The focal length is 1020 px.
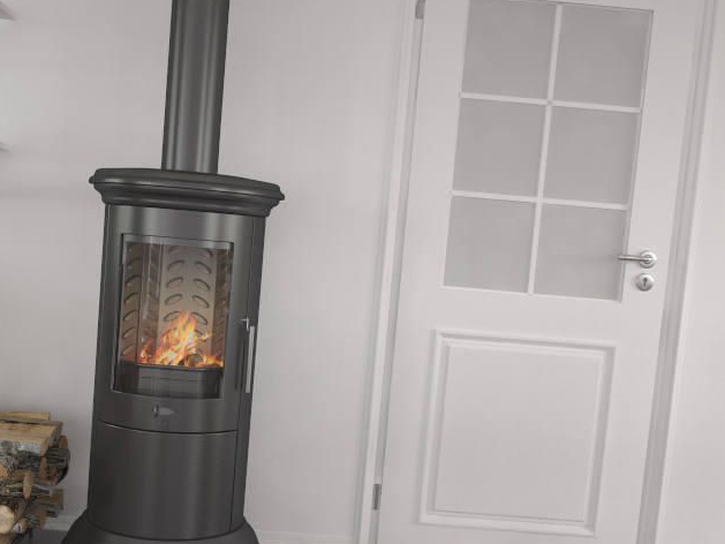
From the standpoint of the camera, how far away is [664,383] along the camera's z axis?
11.3 ft

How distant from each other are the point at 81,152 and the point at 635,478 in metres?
2.13

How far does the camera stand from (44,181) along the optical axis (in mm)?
3288

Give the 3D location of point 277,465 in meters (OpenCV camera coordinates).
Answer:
(-0.28, 0.64, 3.37)

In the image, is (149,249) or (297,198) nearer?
(149,249)

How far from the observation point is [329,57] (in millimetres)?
3328

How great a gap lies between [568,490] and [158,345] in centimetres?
152

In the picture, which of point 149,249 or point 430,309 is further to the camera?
point 430,309

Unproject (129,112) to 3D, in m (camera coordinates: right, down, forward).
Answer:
(-0.75, -0.51, 3.30)

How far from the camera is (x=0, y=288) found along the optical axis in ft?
10.8

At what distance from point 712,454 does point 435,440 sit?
938 mm

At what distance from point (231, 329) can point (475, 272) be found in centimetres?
96

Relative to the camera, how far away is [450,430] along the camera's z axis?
11.1 feet

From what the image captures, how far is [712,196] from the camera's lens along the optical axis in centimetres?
342

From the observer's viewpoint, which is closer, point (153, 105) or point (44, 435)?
point (44, 435)

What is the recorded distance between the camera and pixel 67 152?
3289 mm

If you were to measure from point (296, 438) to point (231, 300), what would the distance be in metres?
0.75

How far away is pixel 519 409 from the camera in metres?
3.41

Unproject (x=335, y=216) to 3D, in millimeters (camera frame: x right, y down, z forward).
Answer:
(-87, -181, 3348)

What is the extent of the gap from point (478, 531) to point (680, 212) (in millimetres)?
1257

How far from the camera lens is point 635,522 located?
11.3ft
